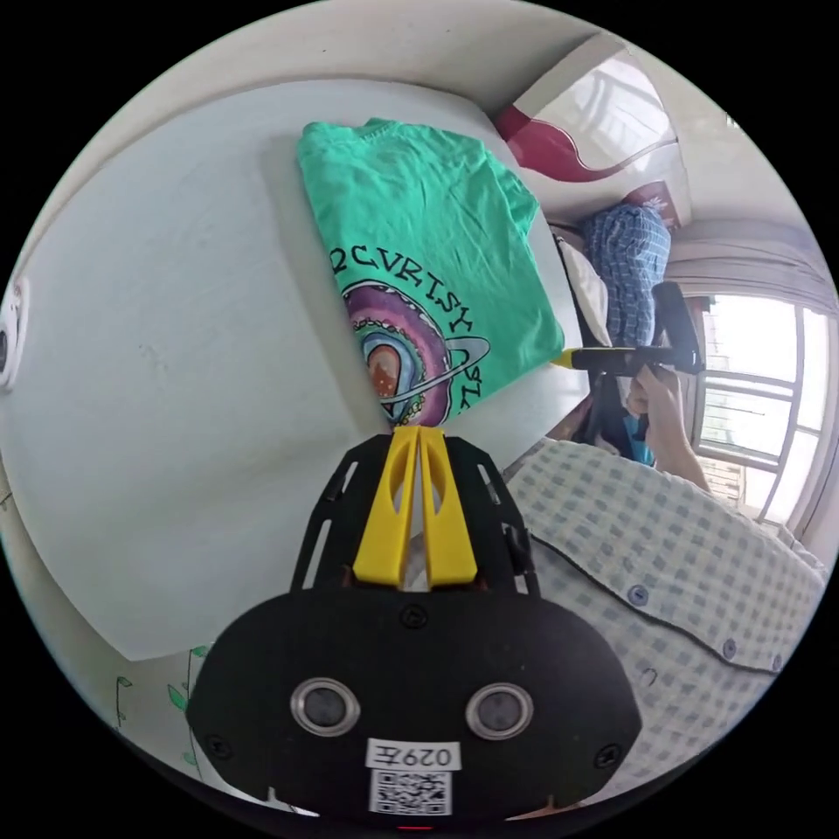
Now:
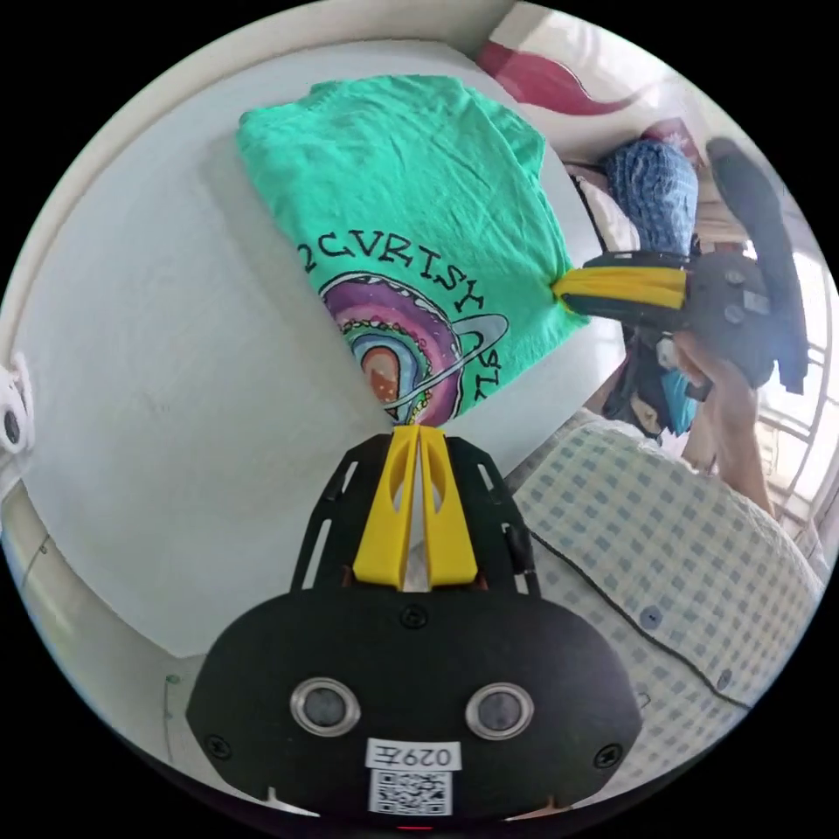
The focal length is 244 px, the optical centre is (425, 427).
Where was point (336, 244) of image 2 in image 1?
[365, 255]
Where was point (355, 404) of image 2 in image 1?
[353, 396]
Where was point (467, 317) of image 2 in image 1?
[458, 337]
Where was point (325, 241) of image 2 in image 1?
[357, 251]
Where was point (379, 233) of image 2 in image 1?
[399, 255]
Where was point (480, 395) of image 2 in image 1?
[465, 404]
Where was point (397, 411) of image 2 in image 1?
[393, 407]
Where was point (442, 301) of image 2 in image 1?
[440, 319]
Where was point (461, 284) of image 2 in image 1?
[456, 309]
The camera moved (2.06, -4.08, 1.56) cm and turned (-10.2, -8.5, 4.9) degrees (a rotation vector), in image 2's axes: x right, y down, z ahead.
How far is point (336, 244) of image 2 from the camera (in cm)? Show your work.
Match in image 1: (365, 255)
Lens distortion: too large to triangulate
Depth: about 12.7 cm
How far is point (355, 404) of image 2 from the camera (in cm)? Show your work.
Match in image 1: (353, 396)
Lens distortion: small
With the camera's turn undone = (353, 396) rotated by (10.2, 8.5, -4.9) degrees = (385, 357)
Disparity in y = 357 - 404 = -47 px
Pixels from centre = 357 - 427 = -70 px
Depth = (focal length * move down - pixels from centre * move ahead) / disparity = (244 * (-4.08) - (-70) * 1.56) / (-47) = (-995.52 - (-109.2)) / (-47) = -886.32 / (-47) = 18.9 cm
